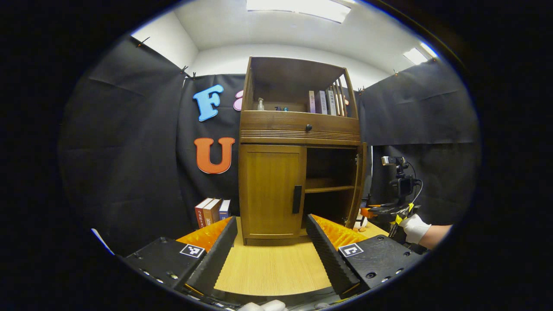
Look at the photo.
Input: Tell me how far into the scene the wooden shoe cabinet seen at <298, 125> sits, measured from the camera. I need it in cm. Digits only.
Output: 54.6
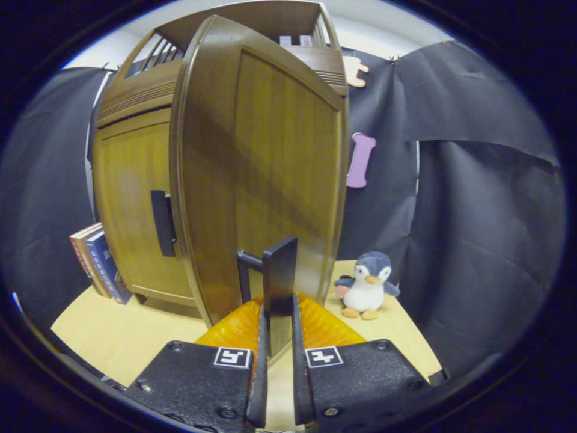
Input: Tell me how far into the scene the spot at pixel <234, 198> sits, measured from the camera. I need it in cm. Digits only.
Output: 13.4
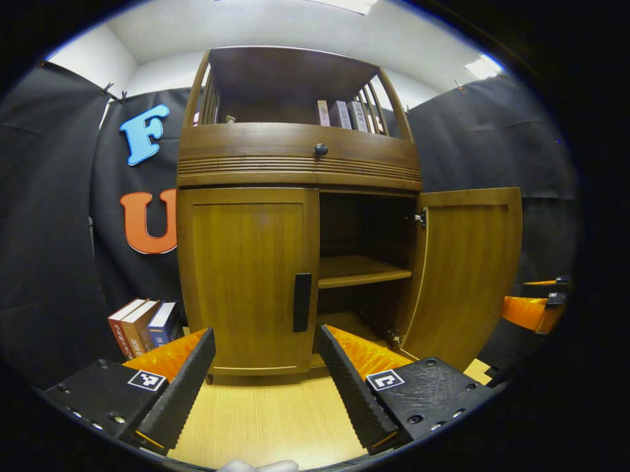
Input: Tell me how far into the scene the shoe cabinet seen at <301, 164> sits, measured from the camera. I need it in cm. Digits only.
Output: 38.0
